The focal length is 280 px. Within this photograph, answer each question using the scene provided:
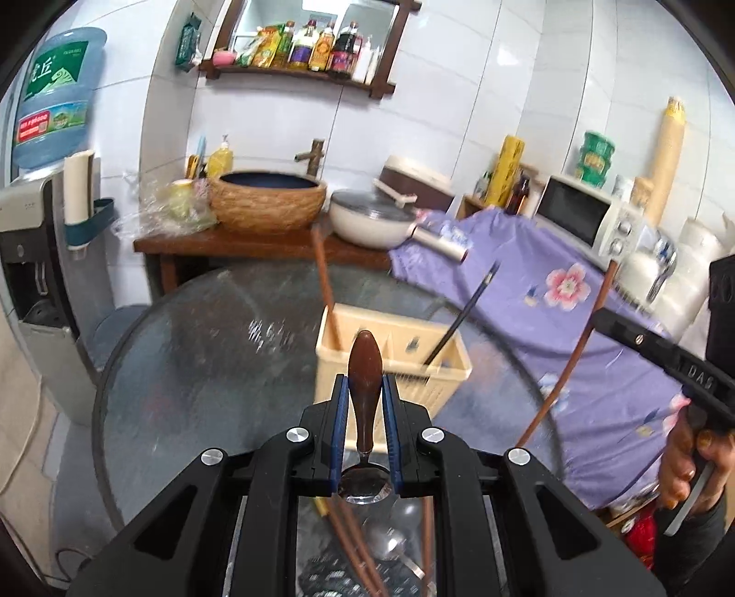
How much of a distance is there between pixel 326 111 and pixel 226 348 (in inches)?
38.91

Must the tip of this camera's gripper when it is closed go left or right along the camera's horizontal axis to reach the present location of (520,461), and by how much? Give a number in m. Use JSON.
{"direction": "right", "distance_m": 0.043}

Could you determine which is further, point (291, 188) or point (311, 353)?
point (291, 188)

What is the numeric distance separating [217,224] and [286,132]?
48.6cm

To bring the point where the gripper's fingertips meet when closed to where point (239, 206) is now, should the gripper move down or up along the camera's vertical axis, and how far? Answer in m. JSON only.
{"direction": "up", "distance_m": 0.316}

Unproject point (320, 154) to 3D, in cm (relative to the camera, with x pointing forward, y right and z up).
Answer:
(94.7, -17.5, 58.6)

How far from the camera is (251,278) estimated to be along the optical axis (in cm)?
58.2

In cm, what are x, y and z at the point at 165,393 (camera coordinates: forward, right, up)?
(29.9, -27.4, -11.6)

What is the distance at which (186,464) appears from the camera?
236mm

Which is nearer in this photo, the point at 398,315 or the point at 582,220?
the point at 398,315

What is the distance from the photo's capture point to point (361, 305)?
60.1 centimetres

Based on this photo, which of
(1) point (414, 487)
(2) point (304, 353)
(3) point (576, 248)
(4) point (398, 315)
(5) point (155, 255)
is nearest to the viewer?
(1) point (414, 487)

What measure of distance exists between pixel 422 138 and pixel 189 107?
3.253ft

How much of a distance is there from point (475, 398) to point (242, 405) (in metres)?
0.368

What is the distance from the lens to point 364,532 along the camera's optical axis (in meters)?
0.231

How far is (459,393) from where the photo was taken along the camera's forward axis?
440mm

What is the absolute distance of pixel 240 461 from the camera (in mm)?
71

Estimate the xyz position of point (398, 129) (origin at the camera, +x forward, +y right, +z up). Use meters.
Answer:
(1.019, 0.132, 0.761)

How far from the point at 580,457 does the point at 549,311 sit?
450mm

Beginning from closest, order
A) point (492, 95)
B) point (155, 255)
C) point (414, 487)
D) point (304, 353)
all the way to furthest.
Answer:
point (414, 487), point (304, 353), point (155, 255), point (492, 95)

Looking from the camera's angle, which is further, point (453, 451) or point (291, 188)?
point (291, 188)

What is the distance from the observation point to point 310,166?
964 mm

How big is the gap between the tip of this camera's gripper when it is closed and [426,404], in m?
0.162

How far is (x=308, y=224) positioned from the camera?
34.33 inches

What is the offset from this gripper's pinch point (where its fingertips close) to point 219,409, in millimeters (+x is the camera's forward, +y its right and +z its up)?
(182, -191, -95)

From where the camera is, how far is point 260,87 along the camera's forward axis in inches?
30.74

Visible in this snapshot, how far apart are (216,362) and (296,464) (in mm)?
367
